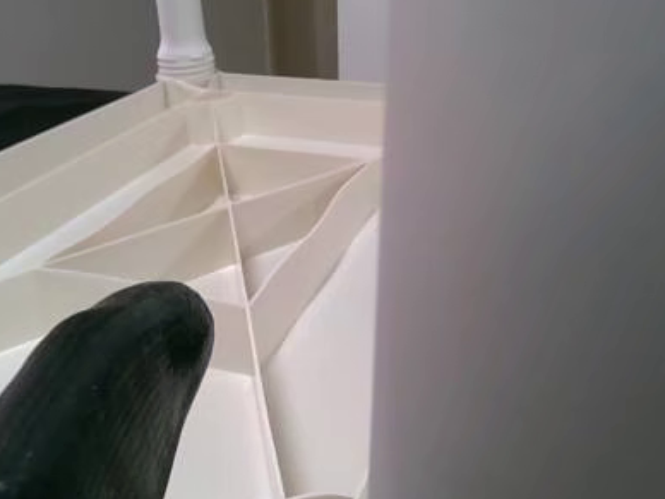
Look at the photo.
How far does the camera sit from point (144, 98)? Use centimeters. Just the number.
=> 49.2
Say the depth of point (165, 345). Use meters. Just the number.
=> 0.082
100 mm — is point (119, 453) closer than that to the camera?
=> yes
